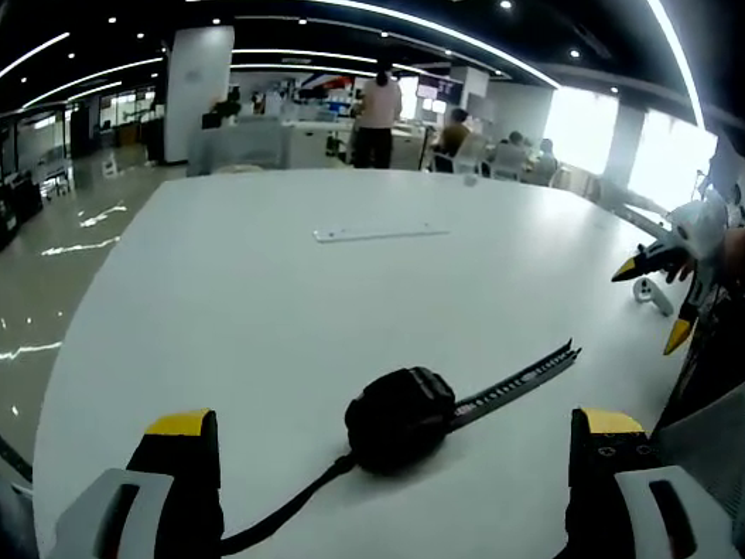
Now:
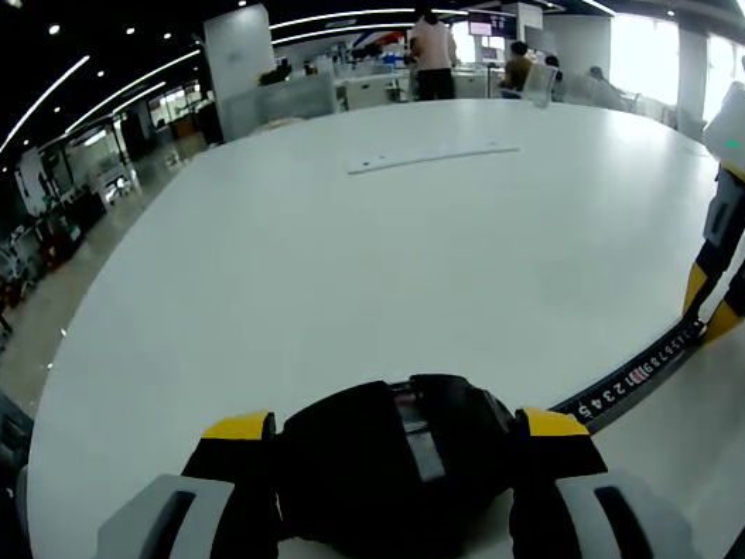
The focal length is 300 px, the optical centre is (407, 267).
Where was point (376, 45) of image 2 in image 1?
[323, 89]
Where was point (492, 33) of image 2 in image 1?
[437, 97]
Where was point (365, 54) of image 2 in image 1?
[311, 95]
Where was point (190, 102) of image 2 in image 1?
[138, 110]
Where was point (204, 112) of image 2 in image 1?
[151, 125]
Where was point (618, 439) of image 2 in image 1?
[513, 419]
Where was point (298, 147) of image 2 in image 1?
[268, 203]
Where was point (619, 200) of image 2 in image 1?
[523, 277]
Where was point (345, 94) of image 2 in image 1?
[289, 137]
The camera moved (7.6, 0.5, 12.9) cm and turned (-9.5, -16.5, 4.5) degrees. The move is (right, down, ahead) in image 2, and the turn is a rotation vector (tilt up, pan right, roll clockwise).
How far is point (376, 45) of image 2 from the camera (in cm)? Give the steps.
Same point in image 1: (323, 89)
Lens distortion: too large to triangulate
Depth by eye ~ 447.8 cm
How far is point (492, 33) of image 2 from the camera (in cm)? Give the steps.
Same point in image 1: (437, 97)
Lens distortion: too large to triangulate
Depth by eye ~ 264.9 cm
